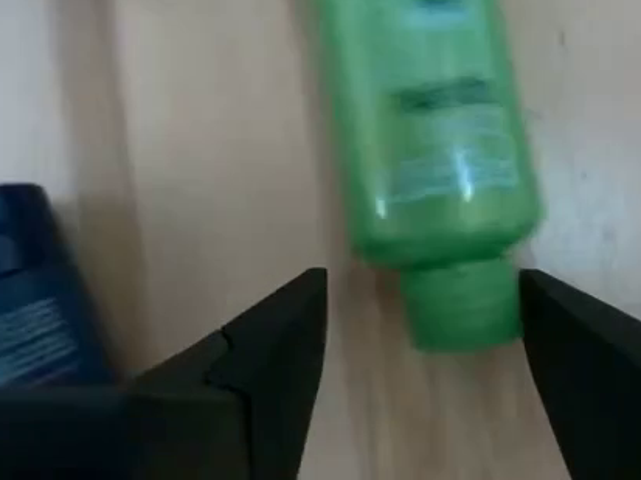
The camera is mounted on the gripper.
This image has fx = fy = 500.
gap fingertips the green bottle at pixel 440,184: 31 millimeters.
